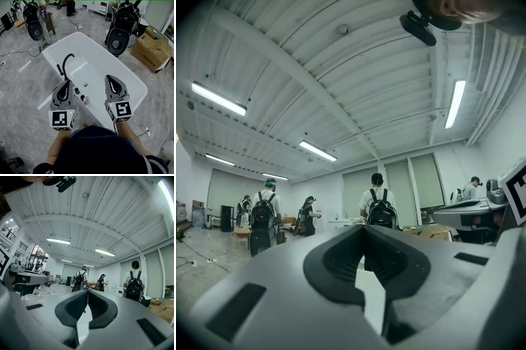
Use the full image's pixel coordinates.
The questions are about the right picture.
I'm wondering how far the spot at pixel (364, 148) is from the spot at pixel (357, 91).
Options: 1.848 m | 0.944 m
1.848 m
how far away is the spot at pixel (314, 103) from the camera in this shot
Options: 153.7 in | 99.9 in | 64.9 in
64.9 in
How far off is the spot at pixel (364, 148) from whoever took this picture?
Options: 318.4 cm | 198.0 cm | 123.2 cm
318.4 cm
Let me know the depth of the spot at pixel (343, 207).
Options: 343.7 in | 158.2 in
158.2 in
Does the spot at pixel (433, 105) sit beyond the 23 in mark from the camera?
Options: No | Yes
Yes
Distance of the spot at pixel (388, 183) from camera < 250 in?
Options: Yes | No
Yes
